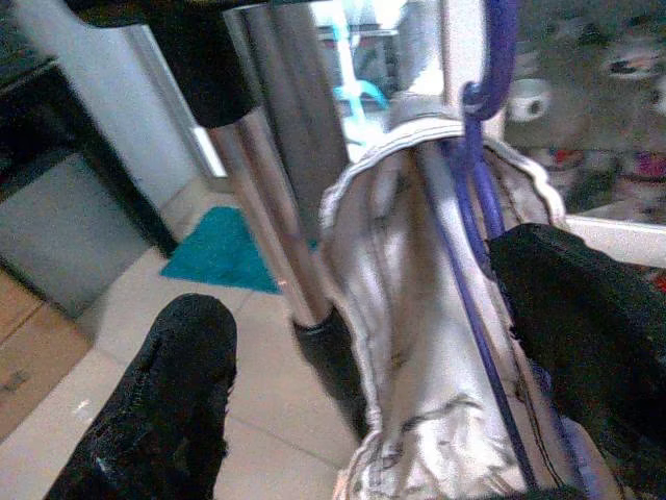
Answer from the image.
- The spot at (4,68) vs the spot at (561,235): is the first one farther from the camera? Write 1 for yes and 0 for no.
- 1
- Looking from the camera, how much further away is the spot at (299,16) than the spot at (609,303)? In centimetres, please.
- 68.7 cm
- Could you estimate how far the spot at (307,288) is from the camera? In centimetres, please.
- 19.2 cm
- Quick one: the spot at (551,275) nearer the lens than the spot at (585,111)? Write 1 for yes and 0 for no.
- 1
